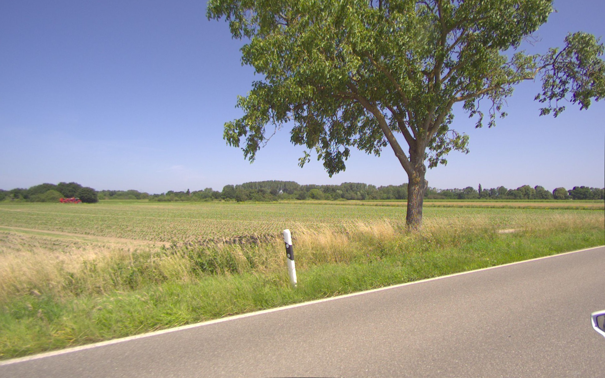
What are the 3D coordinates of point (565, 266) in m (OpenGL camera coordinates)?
(5.82, -1.62, -6.94)

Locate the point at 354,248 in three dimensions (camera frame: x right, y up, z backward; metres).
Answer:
(1.21, -1.32, -7.50)

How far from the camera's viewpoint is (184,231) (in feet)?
68.8

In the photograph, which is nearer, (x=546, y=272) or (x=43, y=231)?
(x=546, y=272)

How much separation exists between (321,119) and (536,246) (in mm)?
8175

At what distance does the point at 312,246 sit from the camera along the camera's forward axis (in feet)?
25.5

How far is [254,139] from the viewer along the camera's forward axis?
30.0 ft

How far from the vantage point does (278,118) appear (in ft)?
28.4

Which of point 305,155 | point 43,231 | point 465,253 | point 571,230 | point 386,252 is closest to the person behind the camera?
point 465,253

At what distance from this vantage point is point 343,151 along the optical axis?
462 inches

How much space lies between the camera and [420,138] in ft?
36.3

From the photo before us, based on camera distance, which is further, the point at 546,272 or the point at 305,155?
the point at 305,155

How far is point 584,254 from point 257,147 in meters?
9.41

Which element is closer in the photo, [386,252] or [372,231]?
[386,252]

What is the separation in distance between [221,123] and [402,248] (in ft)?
19.9

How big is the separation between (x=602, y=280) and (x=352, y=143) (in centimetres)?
1224

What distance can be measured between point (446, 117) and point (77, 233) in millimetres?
24066

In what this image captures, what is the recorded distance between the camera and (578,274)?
6.11 m

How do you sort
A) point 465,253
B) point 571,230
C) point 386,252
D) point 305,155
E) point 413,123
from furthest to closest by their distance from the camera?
1. point 571,230
2. point 413,123
3. point 305,155
4. point 386,252
5. point 465,253

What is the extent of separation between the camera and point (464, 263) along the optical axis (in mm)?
7143

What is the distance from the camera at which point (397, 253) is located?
7.85m

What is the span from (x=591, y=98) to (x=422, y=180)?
6.20 m

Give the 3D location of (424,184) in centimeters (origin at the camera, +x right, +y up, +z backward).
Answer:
(449, 25, -1167)
